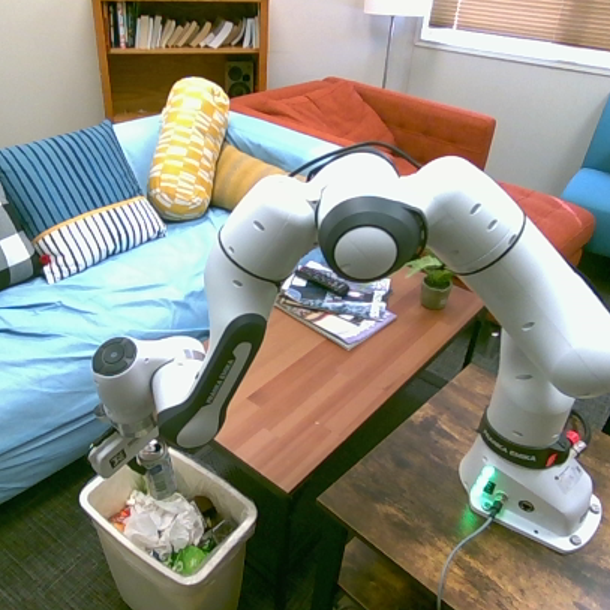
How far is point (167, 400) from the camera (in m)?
0.871
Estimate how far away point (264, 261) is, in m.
0.765
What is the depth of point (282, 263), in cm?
77.4
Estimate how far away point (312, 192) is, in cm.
74.4
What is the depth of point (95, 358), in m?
0.879
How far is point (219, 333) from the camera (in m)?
0.803
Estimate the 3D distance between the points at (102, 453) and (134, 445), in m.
0.066
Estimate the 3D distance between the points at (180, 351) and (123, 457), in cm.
23.9
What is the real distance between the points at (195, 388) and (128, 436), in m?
0.199
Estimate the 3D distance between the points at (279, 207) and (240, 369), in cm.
23.4
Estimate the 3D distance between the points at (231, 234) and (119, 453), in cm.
45.0
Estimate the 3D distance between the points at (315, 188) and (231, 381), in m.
0.288
